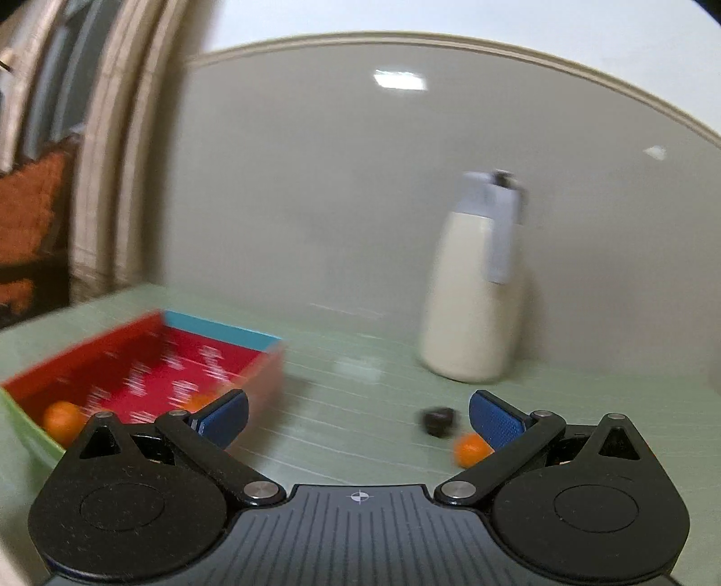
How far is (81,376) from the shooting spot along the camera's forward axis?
0.758 feet

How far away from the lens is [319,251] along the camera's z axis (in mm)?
578

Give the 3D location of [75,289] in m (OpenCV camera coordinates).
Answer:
(-0.663, -0.048, 0.581)

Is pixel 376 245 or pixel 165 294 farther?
pixel 165 294

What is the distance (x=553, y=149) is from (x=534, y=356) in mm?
352

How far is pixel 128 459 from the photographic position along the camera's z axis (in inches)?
2.24

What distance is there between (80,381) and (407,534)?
1.065ft

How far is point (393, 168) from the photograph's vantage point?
1.696 ft

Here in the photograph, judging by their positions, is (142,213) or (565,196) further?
(142,213)

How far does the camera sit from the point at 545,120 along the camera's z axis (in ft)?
1.425

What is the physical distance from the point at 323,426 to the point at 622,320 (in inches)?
20.99

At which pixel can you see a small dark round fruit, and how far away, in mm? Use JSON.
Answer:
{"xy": [437, 419], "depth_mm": 289}

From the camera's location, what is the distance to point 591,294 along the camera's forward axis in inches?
18.67

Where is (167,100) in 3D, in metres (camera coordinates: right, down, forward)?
(-0.453, -0.494, 0.590)

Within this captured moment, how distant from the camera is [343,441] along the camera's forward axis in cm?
27.9

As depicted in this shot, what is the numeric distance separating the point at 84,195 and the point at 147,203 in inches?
6.46

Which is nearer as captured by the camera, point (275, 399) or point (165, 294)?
point (275, 399)

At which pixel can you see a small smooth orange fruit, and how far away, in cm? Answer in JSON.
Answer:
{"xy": [468, 448], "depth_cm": 24.8}

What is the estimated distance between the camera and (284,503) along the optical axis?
0.054 m
